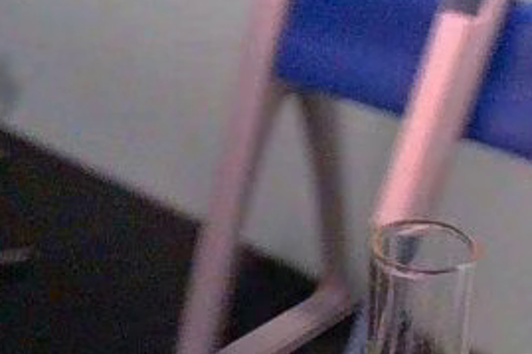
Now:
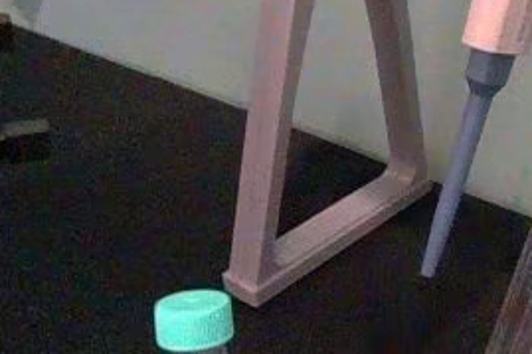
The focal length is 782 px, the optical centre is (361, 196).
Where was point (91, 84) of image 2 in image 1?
[60, 188]
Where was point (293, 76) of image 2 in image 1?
[244, 221]
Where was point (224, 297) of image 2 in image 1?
out of view
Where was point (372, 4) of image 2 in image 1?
[315, 157]
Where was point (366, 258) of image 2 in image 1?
out of view
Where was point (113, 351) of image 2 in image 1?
out of view
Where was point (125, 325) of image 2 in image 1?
out of view
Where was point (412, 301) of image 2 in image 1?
out of view
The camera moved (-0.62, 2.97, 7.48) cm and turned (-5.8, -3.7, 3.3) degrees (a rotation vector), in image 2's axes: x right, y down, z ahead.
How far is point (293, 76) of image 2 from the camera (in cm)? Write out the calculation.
In image 1: (244, 221)
Lens distortion: small
Without the rotation = (244, 221) rotated by (5.8, 3.7, -3.3) degrees = (294, 147)
Parallax in y = 147 − 76 = 71 px
Pixels from centre = 147 − 196 = -49 px
Depth = (focal length × move down − pixels from centre × move ahead) ÷ parallax = (782 × 2.97 − (-49) × 7.48) ÷ 71 = (2322.54 − (-366.52)) ÷ 71 = 2689.06 ÷ 71 = 37.9 cm
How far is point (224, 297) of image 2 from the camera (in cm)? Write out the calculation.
In image 1: out of view, so can't triangulate
Depth by eye ≈ 22.2 cm
